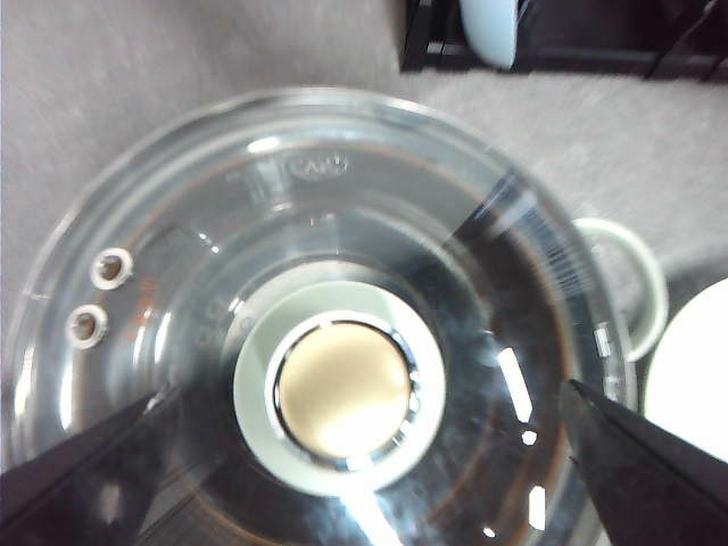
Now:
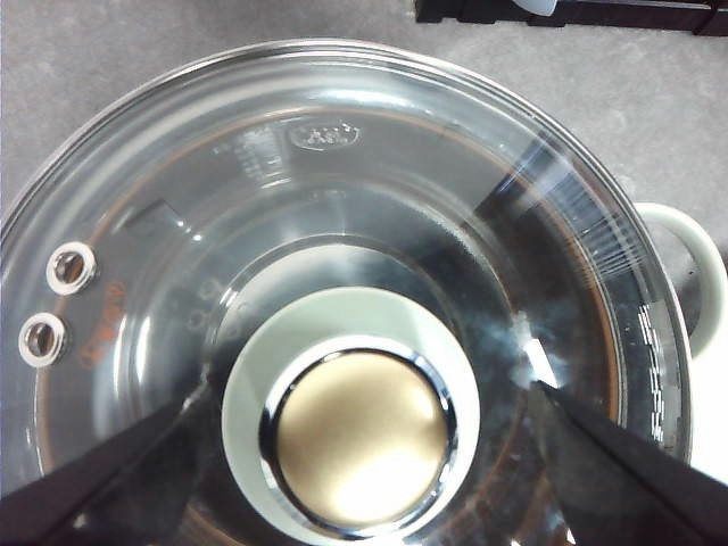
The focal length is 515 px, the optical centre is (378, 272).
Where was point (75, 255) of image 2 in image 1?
[115, 258]
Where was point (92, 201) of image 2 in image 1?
[130, 218]
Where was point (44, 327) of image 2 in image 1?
[88, 316]
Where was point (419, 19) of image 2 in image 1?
[402, 69]
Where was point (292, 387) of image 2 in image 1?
[293, 346]
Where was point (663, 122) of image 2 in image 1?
[620, 155]
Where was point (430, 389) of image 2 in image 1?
[398, 352]
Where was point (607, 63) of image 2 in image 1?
[569, 105]
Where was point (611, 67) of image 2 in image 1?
[572, 109]
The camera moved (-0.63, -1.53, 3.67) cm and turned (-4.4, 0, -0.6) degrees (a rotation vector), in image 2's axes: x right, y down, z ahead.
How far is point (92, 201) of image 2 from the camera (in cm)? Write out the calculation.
Match in image 1: (130, 218)
Lens distortion: small
With the camera's turn undone = (130, 218) rotated by (4.4, 0, 0.6) degrees = (128, 175)
Parallax in x = 128 − 92 = 36 px
Pixels from centre = 128 − 378 = -250 px
Depth = (focal length × move right − pixels from centre × move ahead) / parallax = (515 × (-0.63) − (-250) × 3.67) / 36 = (-324.45 − (-917.5)) / 36 = 593.05 / 36 = 16.5 cm
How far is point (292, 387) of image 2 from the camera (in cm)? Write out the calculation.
Match in image 1: (293, 346)
Lens distortion: small
With the camera's turn undone = (293, 346) rotated by (4.4, 0, 0.6) degrees = (293, 305)
Parallax in y = 305 − 387 = -82 px
Pixels from centre = 305 − 272 = 33 px
Depth = (focal length × move down − pixels from centre × move ahead) / parallax = (515 × (-1.53) − 33 × 3.67) / (-82) = (-787.95 − 121.11) / (-82) = -909.06 / (-82) = 11.1 cm
